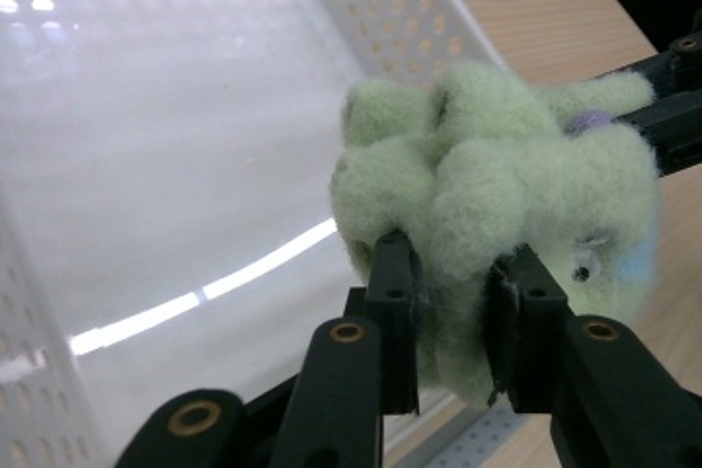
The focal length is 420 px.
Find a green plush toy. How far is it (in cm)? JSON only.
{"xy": [492, 164], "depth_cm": 8.3}
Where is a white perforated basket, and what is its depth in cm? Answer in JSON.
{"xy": [174, 98], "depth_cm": 21.6}
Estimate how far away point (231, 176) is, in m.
0.212
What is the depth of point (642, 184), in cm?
10.4
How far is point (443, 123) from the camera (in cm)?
9.8
